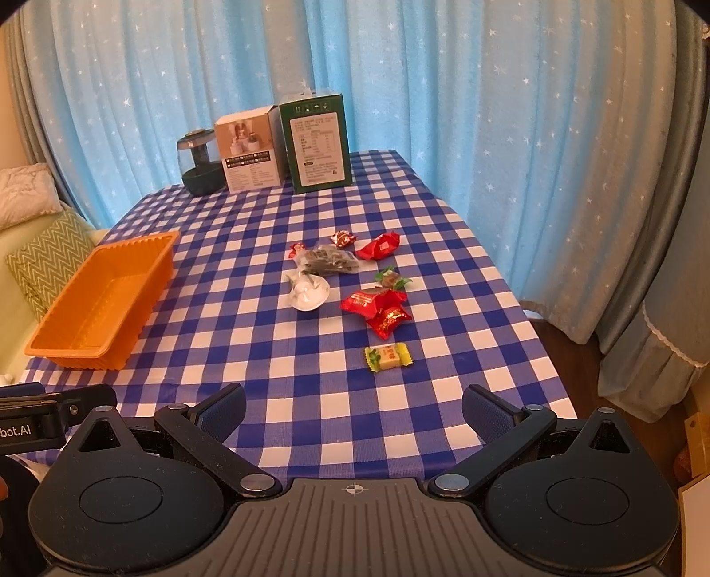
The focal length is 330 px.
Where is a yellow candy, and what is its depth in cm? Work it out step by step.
Pixel: (387, 357)
Opposite edges: (365, 361), (409, 352)
Apparent size = sqrt((409 - 365)^2 + (361 - 352)^2) = 45 px
Physical size ≈ 4.7 cm
Depth = focal length * physical size / apparent size = 330 * 4.7 / 45 = 34.5 cm
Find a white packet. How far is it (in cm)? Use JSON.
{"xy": [309, 293], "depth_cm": 39.7}
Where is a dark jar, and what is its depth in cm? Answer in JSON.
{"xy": [200, 164], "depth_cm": 74.5}
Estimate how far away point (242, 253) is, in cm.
53.3
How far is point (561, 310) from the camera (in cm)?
121.9
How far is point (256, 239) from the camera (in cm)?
56.3
